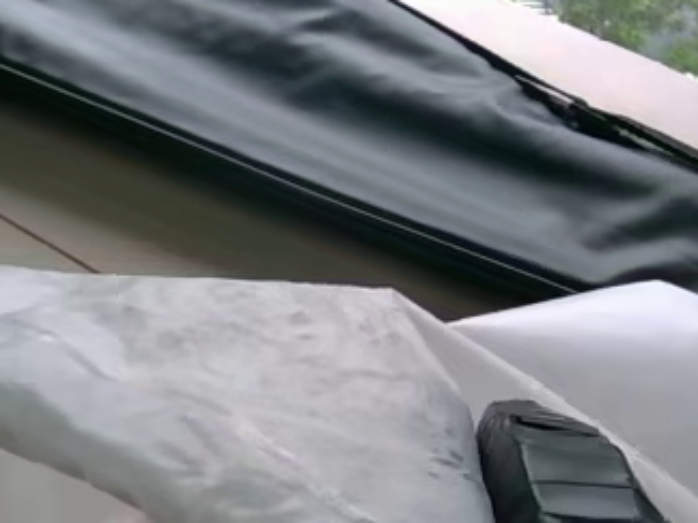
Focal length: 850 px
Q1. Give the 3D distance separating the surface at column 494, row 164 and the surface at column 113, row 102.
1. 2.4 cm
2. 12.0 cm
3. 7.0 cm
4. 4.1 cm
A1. 2

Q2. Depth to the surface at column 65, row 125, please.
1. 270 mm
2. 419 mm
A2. 1

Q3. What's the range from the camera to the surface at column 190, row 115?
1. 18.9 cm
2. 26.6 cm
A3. 2

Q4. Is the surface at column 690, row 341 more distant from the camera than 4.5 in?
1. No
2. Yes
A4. 2

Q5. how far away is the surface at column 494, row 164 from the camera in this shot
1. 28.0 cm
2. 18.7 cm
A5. 1

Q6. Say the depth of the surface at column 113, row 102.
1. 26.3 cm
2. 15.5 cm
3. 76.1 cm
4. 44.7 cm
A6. 1

